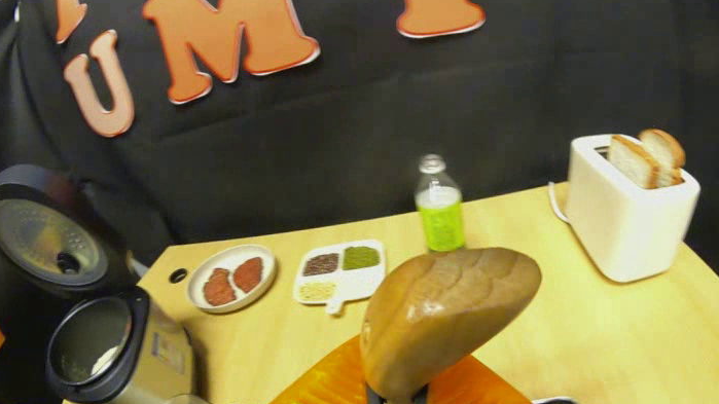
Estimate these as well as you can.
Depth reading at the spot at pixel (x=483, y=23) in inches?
About 20.0 in

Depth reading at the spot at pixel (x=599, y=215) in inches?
About 14.6 in

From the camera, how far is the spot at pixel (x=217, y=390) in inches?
About 14.8 in

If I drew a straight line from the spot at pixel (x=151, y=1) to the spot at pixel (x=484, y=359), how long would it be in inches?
About 36.9 in

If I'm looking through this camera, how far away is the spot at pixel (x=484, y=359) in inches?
About 13.0 in

